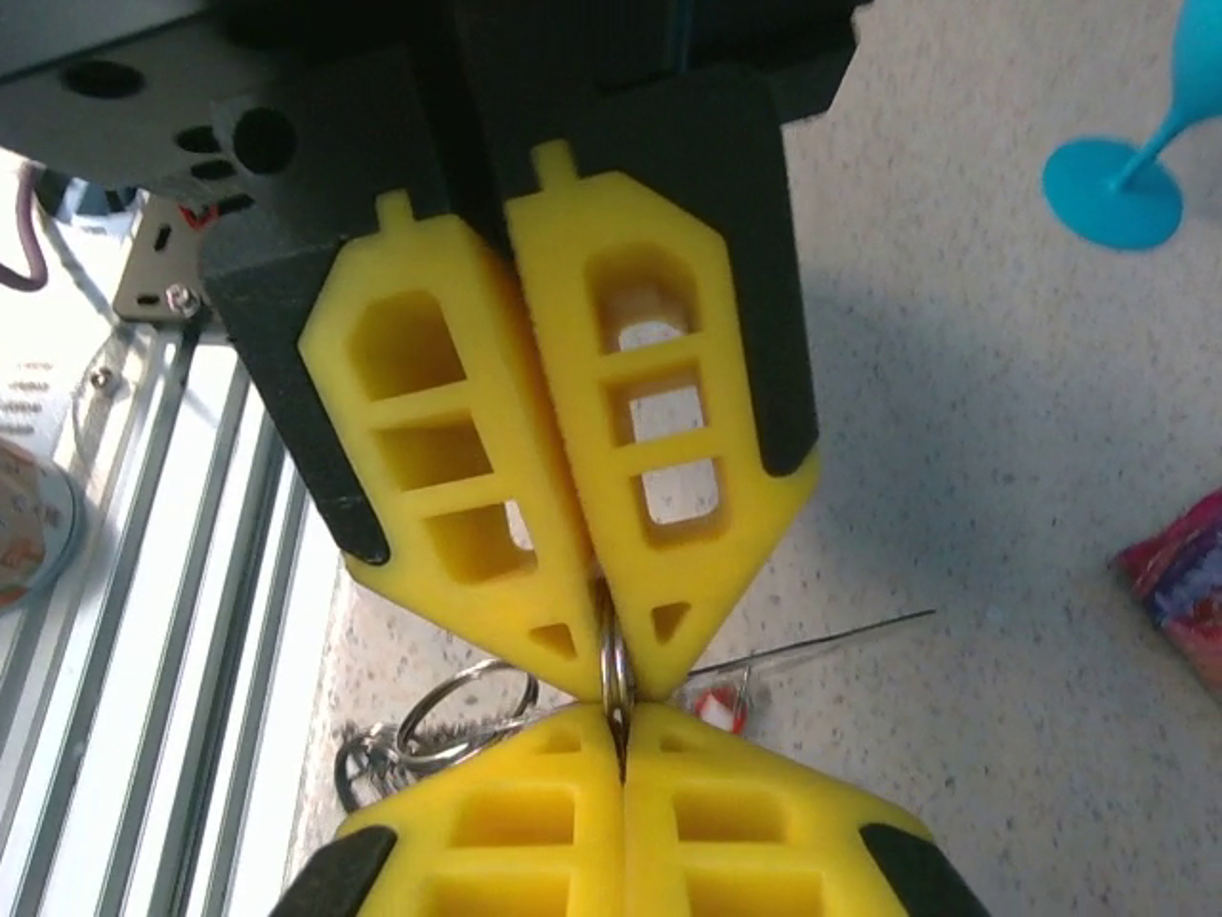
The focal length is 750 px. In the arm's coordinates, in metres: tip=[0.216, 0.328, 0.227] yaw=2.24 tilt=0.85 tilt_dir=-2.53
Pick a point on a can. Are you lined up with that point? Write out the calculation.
Can: pixel (41, 497)
Going straight down, the gripper lands at: (590, 764)
Error right in the picture ≈ -0.219 m
Error up in the picture ≈ 0.099 m
Picture right, in the arm's axes = (cos(yaw), sin(yaw)) = (cos(2.24), sin(2.24)) = (-0.620, 0.784)
Picture up, in the arm's axes = (-sin(yaw), cos(yaw)) = (-0.784, -0.620)
Move = error right × picture right + error up × picture up = -0.219 × (-0.620, 0.784) + 0.099 × (-0.784, -0.620) = (0.058, -0.233) m
New position = tip + move = (0.216, 0.328) + (0.058, -0.233) = (0.274, 0.095) m
Distance to move = √(0.058² + (-0.233)²) = 0.240 m
Lined up (within 0.02 m)? 0.240 ≥ 0.02, so no
